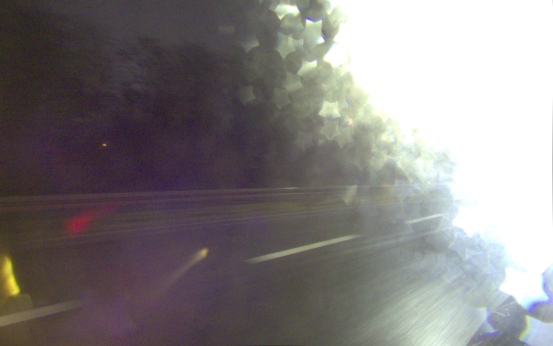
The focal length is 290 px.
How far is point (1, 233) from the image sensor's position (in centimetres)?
568

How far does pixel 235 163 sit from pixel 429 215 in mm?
11273

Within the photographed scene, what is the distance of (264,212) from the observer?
371 inches

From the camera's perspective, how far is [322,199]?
12586mm

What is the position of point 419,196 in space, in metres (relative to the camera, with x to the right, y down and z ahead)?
(8.16, 1.45, 15.91)

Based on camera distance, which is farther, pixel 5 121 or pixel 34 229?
pixel 5 121

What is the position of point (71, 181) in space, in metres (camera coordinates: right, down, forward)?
(-8.90, 0.49, 12.64)

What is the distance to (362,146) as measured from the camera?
32.8m

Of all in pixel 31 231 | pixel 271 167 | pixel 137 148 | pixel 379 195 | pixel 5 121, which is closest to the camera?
pixel 31 231

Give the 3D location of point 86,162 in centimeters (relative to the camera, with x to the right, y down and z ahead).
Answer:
(-1016, -38, 1559)

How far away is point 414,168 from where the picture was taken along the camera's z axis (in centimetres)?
3155

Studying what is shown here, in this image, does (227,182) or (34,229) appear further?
(227,182)

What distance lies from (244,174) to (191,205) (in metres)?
7.19

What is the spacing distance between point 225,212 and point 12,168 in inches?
350

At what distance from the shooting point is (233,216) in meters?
8.59

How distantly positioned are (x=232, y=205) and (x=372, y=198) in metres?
7.44

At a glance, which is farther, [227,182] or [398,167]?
[398,167]

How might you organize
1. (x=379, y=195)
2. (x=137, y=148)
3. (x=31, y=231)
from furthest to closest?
(x=137, y=148), (x=379, y=195), (x=31, y=231)

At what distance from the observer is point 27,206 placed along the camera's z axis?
5.94 m

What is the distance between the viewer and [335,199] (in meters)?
13.8

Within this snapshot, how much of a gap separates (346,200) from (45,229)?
10794 millimetres

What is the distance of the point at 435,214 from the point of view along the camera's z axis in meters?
10.4

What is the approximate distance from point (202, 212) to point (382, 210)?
7314 mm
